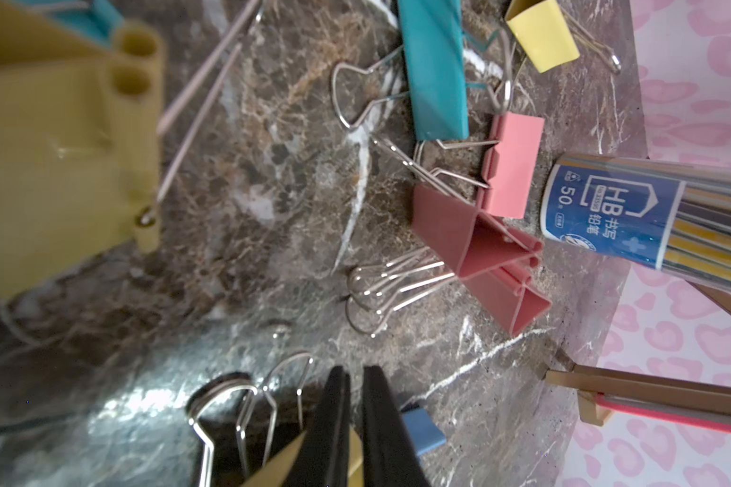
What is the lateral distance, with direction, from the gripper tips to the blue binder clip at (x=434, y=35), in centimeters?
right by 2.6 centimeters
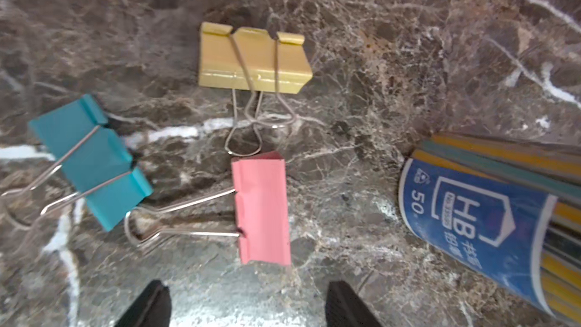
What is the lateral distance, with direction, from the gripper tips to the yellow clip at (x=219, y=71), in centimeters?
left by 1.3 centimeters
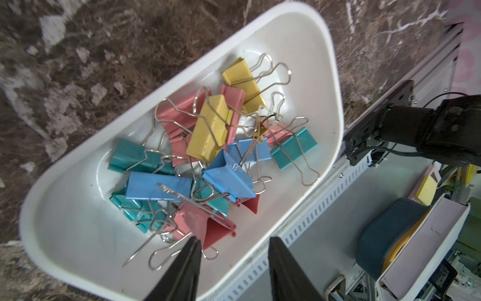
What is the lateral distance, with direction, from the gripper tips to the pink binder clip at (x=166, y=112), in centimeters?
left by 5.5 centimeters
